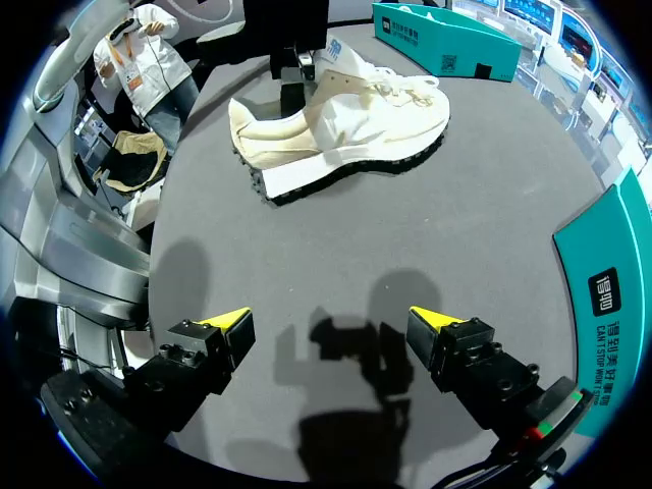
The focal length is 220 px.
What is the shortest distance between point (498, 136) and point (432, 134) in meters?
0.170

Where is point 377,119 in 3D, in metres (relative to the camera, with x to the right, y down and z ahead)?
(0.054, -0.132, 0.220)

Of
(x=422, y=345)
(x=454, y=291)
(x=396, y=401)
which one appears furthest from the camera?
(x=454, y=291)

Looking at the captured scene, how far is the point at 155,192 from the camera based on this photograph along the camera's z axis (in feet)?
2.209

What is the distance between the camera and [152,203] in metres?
0.650

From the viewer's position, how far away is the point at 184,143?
38.6 cm

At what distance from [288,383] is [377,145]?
27.8 centimetres

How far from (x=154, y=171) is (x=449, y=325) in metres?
1.705

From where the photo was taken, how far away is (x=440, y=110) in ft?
0.749

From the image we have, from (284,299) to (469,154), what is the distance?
1.029ft

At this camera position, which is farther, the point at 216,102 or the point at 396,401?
the point at 216,102

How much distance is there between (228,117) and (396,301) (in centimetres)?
46.7

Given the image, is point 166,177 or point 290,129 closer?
point 290,129

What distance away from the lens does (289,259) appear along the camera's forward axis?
0.236 m

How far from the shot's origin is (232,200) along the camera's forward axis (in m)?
0.284

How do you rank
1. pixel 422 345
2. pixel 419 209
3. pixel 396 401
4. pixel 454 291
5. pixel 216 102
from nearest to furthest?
pixel 422 345 → pixel 396 401 → pixel 454 291 → pixel 419 209 → pixel 216 102

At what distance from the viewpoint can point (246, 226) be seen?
0.263 m

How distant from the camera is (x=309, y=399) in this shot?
0.172 meters

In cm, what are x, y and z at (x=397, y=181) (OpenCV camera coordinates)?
(8.3, -6.5, 25.3)

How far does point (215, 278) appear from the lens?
241 mm

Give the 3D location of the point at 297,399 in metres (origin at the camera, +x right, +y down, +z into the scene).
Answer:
(-0.034, 0.170, 0.173)

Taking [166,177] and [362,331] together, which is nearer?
[362,331]

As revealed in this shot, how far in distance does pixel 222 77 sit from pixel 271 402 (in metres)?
0.856
